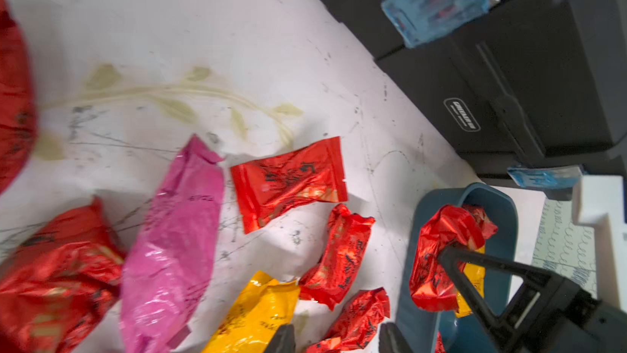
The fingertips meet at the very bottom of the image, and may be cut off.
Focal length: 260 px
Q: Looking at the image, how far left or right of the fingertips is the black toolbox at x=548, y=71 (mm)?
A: right: 171
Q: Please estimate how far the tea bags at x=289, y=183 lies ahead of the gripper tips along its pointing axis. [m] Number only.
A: 0.141
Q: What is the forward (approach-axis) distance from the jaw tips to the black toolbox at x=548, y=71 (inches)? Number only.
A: 6.4
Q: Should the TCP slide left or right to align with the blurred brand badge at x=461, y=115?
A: right
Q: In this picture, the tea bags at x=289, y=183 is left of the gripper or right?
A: left
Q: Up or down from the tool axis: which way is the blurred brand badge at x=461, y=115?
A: up
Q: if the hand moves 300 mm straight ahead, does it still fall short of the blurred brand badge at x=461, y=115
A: nope
